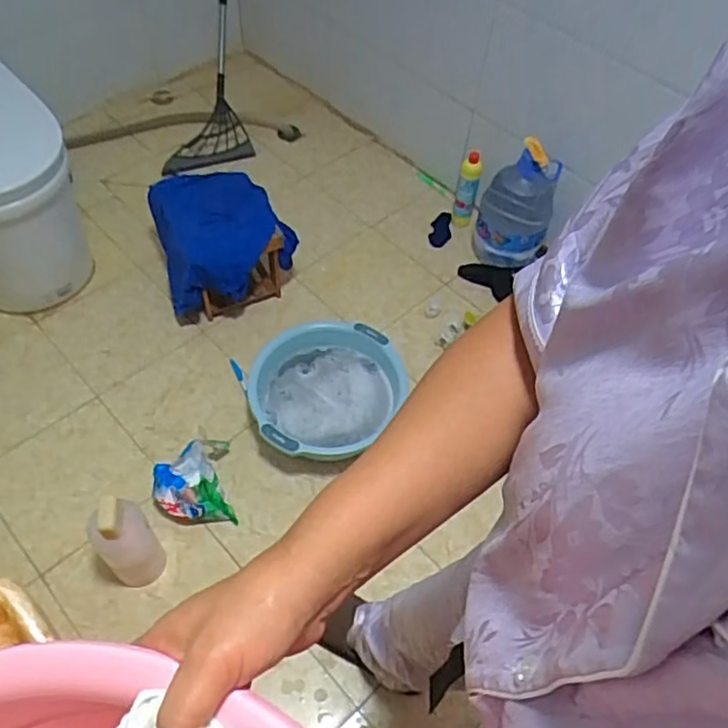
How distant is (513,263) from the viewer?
6.122 feet

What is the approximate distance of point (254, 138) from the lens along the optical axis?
2.29 metres

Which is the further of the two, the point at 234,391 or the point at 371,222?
the point at 371,222

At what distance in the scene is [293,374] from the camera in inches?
65.16

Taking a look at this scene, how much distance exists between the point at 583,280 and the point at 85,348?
1.71m

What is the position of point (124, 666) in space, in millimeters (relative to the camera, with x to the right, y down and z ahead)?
(-121, 152, 328)

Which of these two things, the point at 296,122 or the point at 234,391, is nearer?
the point at 234,391

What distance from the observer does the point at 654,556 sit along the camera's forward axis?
254 millimetres

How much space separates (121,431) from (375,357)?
26.25 inches

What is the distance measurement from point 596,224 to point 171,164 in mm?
2166

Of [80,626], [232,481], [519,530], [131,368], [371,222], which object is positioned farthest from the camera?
[371,222]

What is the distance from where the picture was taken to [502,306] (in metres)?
0.41

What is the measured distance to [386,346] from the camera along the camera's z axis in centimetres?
159.3

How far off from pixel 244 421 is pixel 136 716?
1370 millimetres

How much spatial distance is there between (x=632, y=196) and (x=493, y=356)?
0.493 feet

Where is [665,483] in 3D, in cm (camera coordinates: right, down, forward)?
(11.3, 4.5, 24.4)

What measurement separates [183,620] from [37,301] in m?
1.72

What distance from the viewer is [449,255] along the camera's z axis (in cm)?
195.4

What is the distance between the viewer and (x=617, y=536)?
0.870 ft

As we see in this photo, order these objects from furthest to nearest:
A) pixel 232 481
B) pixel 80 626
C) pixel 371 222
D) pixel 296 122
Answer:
pixel 296 122
pixel 371 222
pixel 232 481
pixel 80 626

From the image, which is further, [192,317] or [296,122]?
[296,122]

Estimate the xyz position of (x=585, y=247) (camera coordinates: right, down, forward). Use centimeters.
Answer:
(11.6, -6.1, 34.0)

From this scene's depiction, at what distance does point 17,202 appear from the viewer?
60.70 inches
